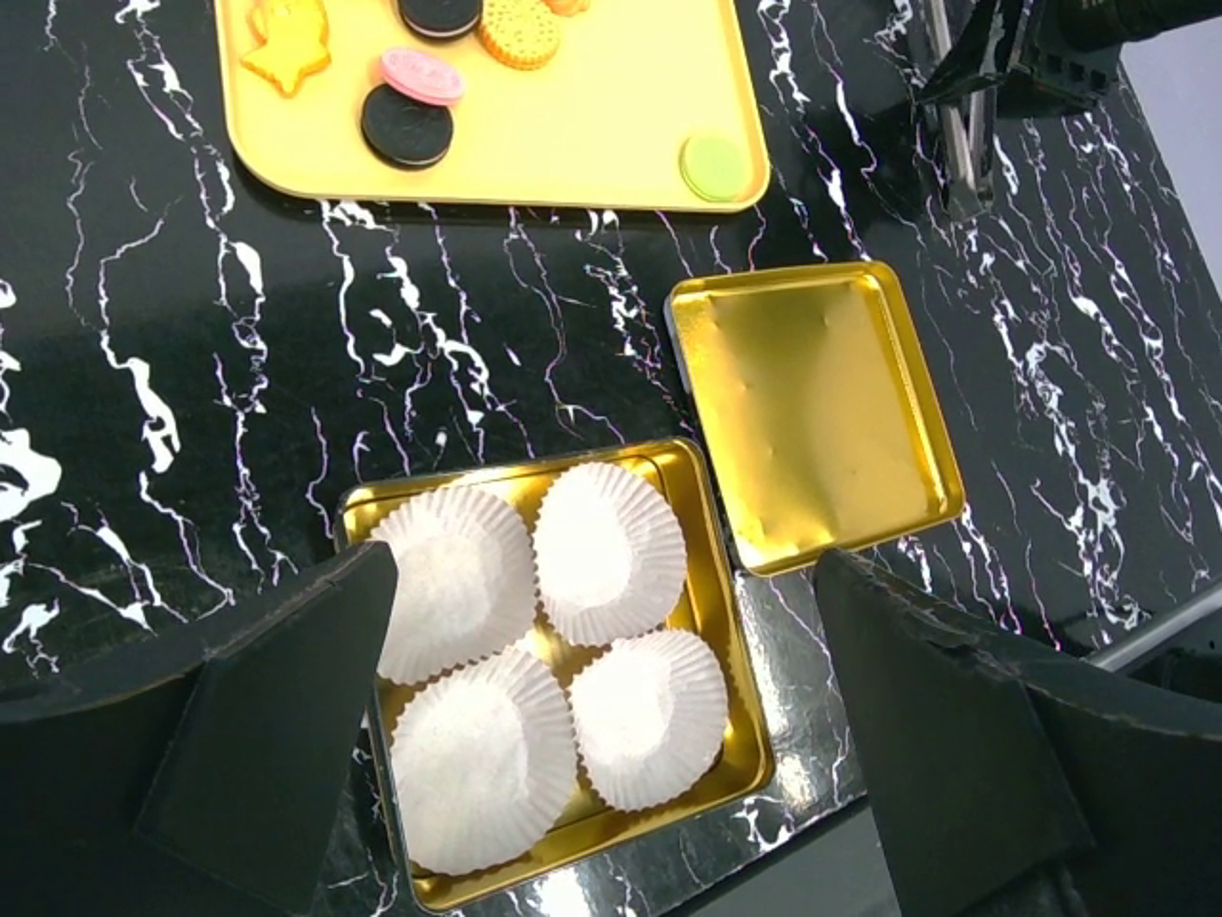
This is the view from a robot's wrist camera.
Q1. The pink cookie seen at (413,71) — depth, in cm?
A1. It's 38.3 centimeters away.

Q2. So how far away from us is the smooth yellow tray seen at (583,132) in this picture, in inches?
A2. 17.1 inches.

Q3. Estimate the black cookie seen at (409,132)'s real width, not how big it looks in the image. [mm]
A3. About 45 millimeters across.

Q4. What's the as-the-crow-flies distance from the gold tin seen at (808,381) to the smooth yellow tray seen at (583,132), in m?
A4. Roughly 0.200 meters in a straight line.

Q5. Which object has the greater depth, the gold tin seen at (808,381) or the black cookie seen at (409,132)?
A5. The more distant is the gold tin.

